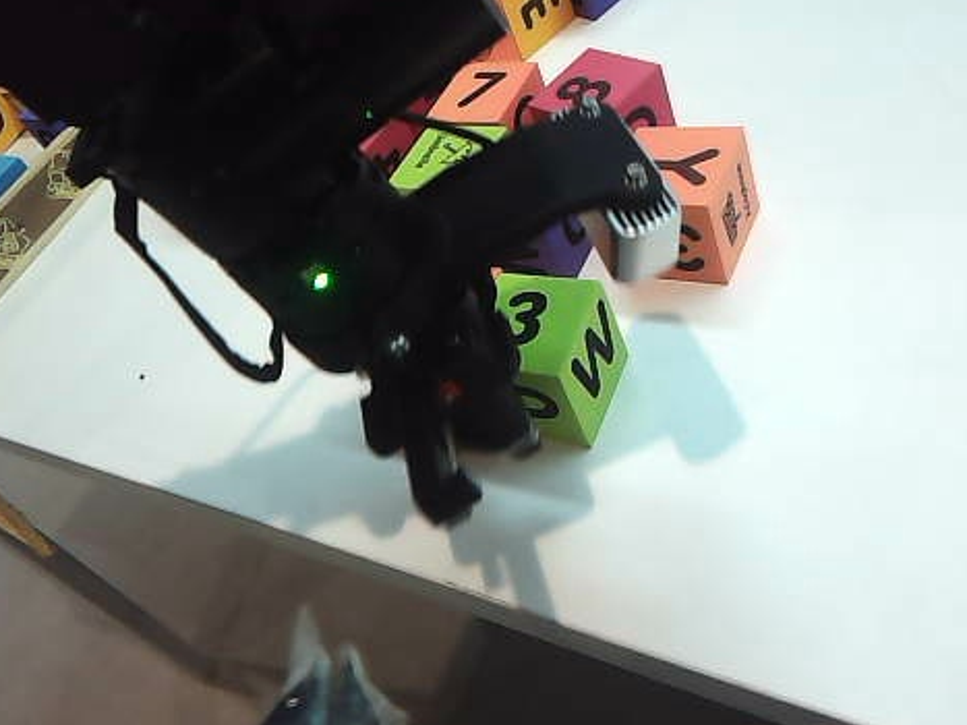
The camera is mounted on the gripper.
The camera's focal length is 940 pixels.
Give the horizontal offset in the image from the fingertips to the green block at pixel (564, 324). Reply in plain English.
Just about 6.3 centimetres right.
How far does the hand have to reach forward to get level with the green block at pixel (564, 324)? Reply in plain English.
The green block at pixel (564, 324): 26.4 centimetres.
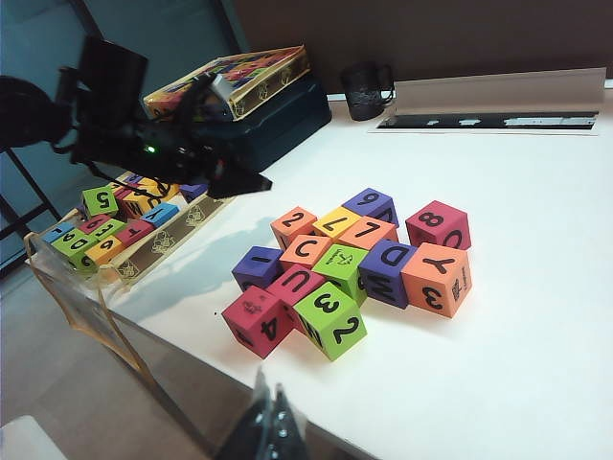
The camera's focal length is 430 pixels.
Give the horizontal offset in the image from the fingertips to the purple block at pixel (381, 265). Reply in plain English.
Just about 7.8 centimetres right.
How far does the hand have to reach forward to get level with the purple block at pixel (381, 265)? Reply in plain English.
The purple block at pixel (381, 265): 32.2 centimetres.
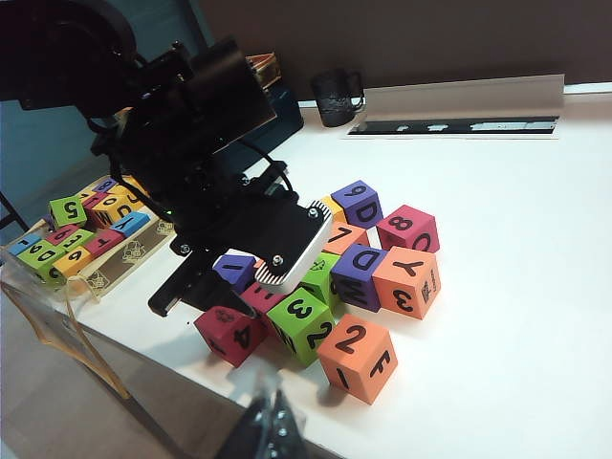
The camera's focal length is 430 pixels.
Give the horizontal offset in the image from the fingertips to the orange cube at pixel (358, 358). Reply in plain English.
Just about 4.6 centimetres right.
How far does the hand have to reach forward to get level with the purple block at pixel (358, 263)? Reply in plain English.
The purple block at pixel (358, 263): 33.2 centimetres.
